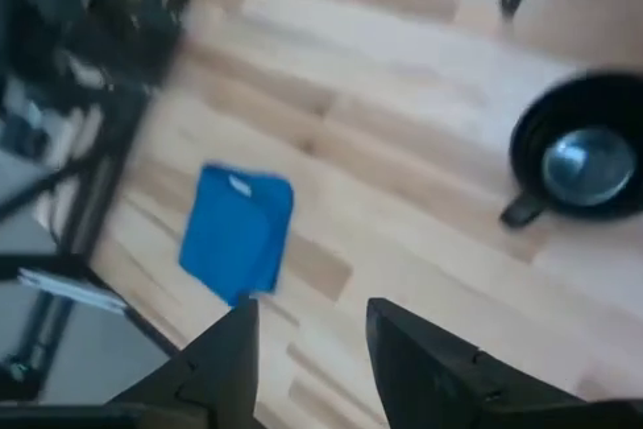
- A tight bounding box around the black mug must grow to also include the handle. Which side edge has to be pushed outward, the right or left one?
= left
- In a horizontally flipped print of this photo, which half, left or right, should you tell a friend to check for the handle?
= left
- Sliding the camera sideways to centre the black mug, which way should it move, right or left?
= right
